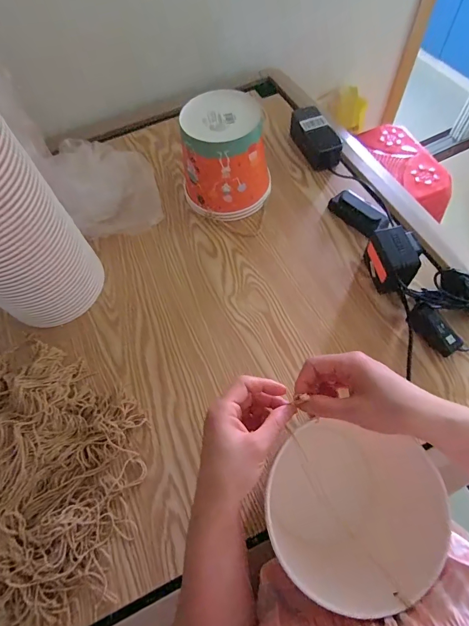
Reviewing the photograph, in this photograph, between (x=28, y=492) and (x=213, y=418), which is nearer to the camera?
(x=213, y=418)

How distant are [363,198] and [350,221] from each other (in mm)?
49

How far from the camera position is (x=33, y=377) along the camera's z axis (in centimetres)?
48.3

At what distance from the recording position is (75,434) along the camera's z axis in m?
0.458

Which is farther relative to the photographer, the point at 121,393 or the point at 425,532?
the point at 121,393

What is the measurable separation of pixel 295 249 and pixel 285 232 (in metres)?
0.042

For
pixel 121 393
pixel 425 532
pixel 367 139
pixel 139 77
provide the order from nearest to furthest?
pixel 425 532 → pixel 121 393 → pixel 139 77 → pixel 367 139

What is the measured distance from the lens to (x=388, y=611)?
0.291 m

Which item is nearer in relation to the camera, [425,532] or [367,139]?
[425,532]

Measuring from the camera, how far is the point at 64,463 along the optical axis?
441 mm

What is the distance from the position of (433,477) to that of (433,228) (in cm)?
45.4

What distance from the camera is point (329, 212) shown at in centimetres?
63.4

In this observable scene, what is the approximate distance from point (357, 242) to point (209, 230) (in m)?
0.260

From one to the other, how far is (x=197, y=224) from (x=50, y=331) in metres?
0.306

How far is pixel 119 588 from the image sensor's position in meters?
0.406

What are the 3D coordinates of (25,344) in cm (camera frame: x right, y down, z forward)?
(-32.5, 4.9, 54.7)

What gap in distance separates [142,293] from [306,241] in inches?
11.65

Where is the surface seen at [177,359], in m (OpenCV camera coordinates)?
(-0.085, 0.070, 0.525)

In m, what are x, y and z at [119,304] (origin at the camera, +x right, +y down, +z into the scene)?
(-0.188, -0.013, 0.572)

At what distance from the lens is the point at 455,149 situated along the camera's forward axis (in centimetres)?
189.7

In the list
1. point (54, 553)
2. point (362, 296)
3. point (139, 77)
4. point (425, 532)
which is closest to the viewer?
point (425, 532)

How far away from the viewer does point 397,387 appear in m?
0.295

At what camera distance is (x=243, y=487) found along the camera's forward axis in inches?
11.32
